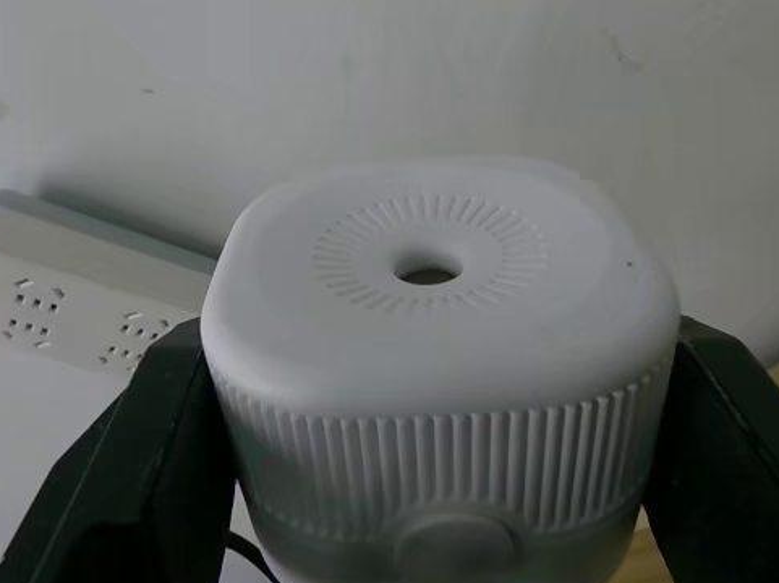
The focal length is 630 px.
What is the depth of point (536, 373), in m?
0.064
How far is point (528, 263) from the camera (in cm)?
7.9
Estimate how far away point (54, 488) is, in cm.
6.1
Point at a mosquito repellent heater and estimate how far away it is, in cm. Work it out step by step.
Location: (434, 306)
Endpoints: (219, 398), (666, 389)
Apparent size = sqrt((666 - 219)^2 + (398 - 389)^2) = 447 px
Actual size ≈ 5.0 cm
Depth = focal length * actual size / apparent size = 630 * 5.0 / 447 = 7.0 cm
